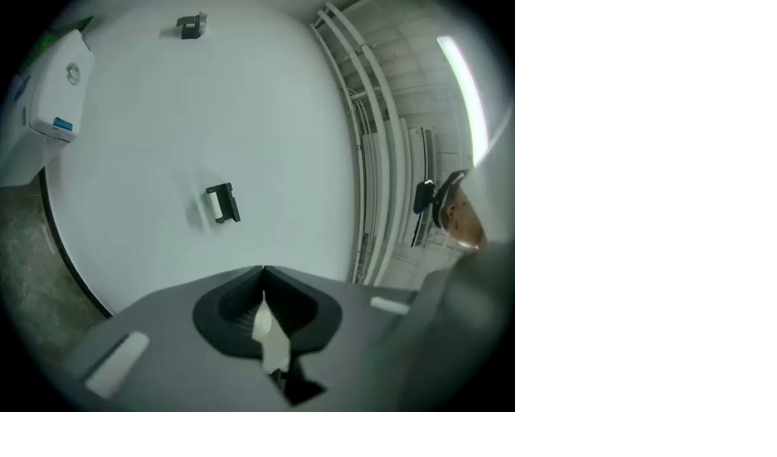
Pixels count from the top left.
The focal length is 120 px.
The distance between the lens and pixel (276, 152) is 24.3 centimetres.
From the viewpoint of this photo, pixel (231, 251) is 22.5 centimetres away.
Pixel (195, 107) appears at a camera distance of 16.7 centimetres.
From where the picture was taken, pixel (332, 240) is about 36.7 centimetres away.
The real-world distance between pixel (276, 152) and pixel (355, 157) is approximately 39.0 centimetres.
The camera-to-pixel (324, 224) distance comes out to 33.6 centimetres.
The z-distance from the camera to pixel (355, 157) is 39.5 centimetres.
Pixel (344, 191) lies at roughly 37.0 centimetres from the camera.
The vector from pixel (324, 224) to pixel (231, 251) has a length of 27.6 centimetres.
